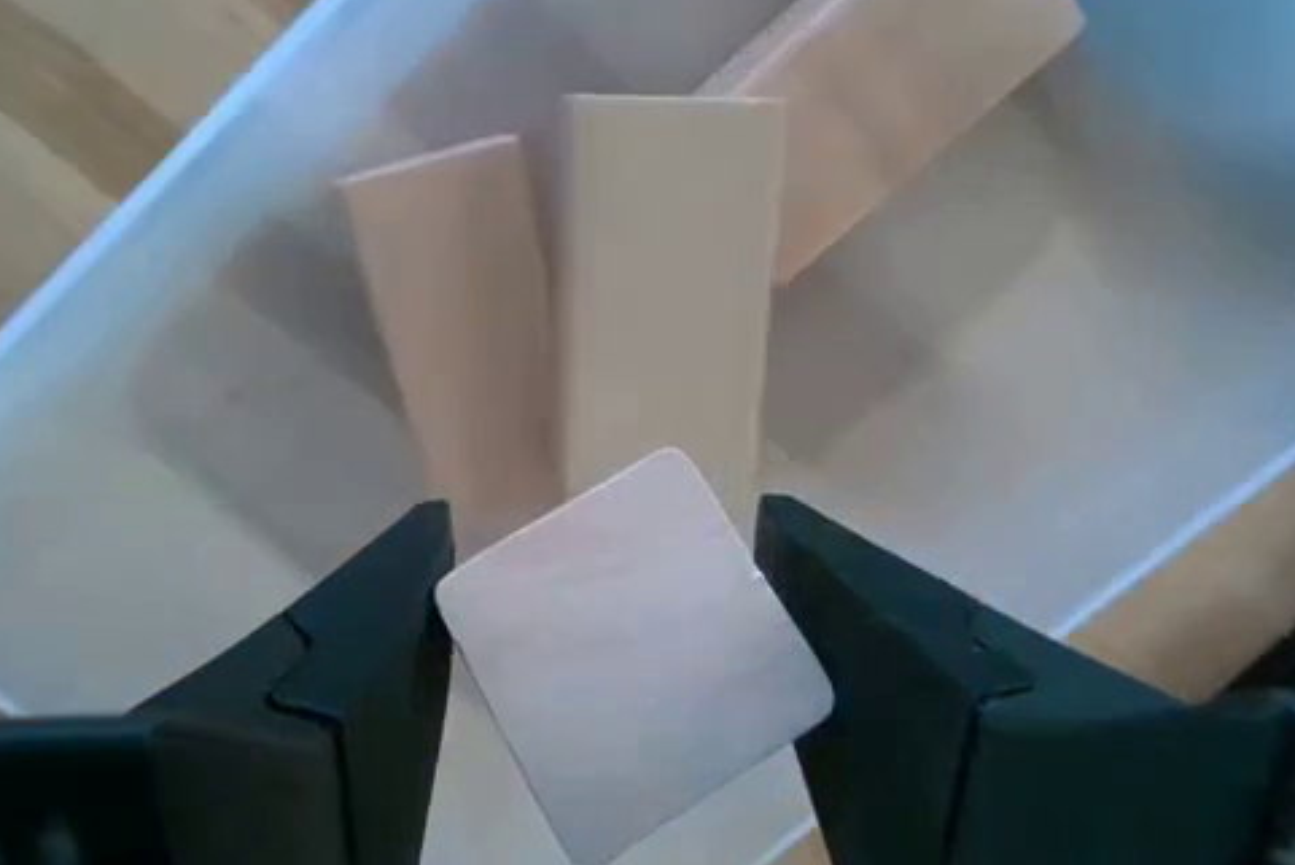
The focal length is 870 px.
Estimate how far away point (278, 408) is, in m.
0.177
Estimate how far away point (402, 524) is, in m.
0.098
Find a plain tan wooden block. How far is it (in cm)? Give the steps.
Location: (666, 235)
Edges: (561, 299), (767, 316)
Size in the image = √((767 - 561)² + (316 - 299)²) = 207 px
Actual size ≈ 3.0 cm
Depth = focal length · actual size / size in the image = 870 · 3.0 / 207 = 12.6 cm
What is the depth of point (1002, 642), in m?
0.068
